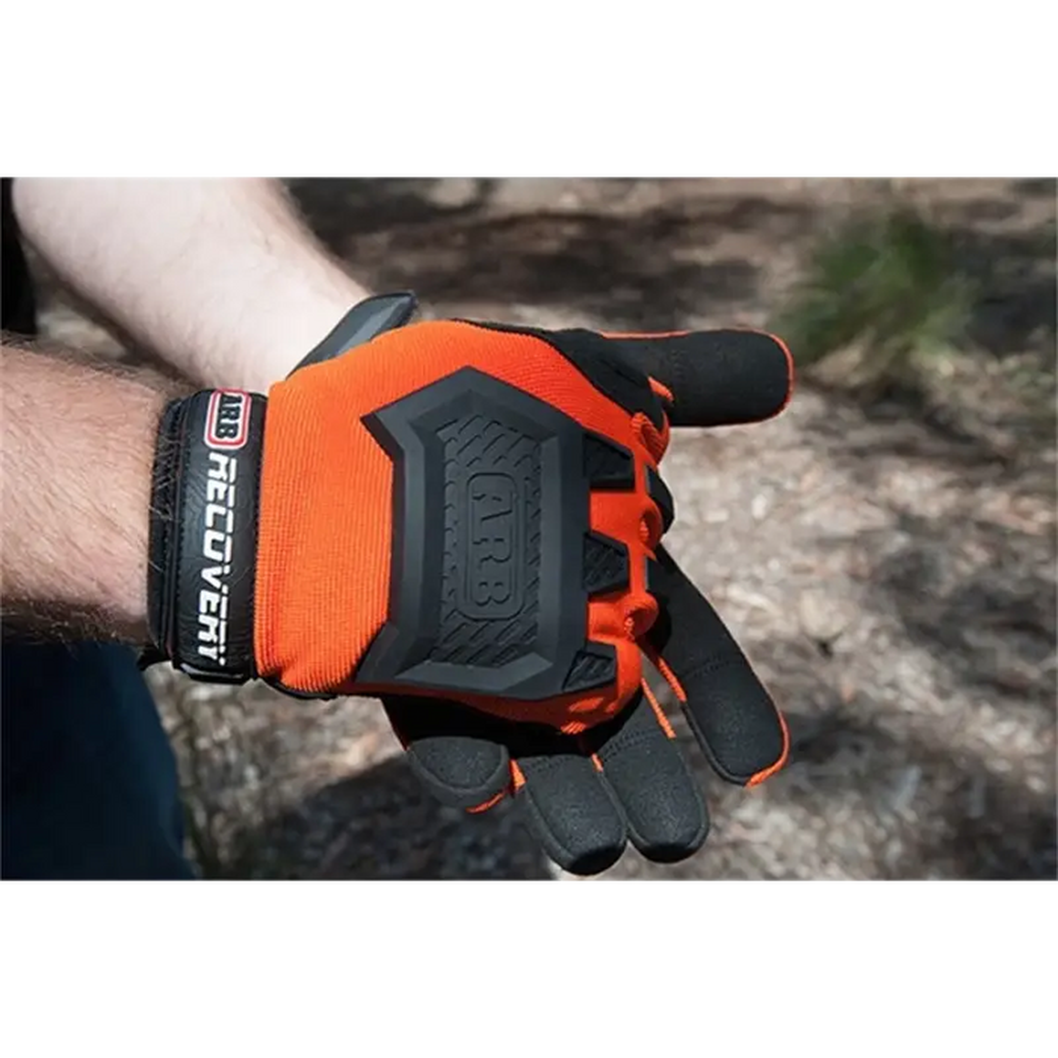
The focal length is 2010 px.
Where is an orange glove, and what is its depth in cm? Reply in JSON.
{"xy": [467, 546], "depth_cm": 54.7}
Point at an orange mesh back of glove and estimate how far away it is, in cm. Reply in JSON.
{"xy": [358, 510], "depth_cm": 54.9}
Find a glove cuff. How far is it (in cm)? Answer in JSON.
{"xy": [207, 532], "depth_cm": 54.8}
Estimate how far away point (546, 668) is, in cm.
55.1
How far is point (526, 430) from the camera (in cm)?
56.0
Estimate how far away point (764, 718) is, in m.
0.62
